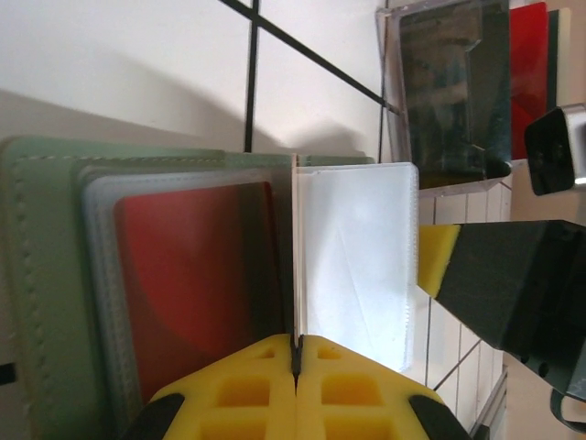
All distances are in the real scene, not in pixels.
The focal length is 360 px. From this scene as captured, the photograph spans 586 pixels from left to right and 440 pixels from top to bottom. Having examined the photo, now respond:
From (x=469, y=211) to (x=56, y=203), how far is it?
368mm

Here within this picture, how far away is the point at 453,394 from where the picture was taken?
0.345 m

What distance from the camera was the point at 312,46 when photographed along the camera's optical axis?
5.74 inches

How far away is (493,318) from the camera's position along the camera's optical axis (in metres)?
0.157

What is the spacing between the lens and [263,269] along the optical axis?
0.393 feet

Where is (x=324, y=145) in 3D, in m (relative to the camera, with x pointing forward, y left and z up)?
(0.155, -0.014, 0.033)

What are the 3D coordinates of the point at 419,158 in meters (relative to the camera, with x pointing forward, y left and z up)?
(0.208, -0.074, 0.037)

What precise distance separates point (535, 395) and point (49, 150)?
76.5cm

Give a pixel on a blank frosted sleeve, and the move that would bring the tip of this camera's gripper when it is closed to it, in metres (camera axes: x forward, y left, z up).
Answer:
(357, 266), offset (0.046, -0.024, 0.017)

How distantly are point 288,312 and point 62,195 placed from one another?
81 millimetres

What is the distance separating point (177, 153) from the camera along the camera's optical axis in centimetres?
9.7

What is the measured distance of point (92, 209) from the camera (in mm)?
76

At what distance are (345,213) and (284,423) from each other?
3.52 inches

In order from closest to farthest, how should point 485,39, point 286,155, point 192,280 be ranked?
point 192,280 < point 286,155 < point 485,39

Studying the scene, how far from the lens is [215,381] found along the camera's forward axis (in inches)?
2.73

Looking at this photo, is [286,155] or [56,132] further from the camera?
[286,155]

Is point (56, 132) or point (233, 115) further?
point (233, 115)

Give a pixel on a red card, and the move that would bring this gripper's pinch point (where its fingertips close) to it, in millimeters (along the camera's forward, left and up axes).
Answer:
(197, 275), offset (4, 27, 20)

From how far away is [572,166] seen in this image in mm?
174
